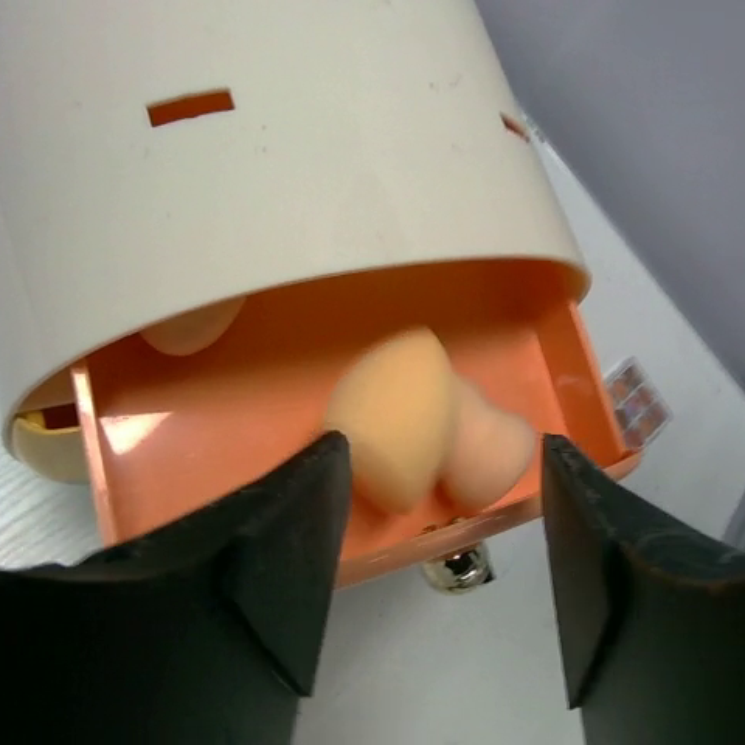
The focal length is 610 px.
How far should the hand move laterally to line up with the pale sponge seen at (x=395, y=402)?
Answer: 1.5 cm to the left
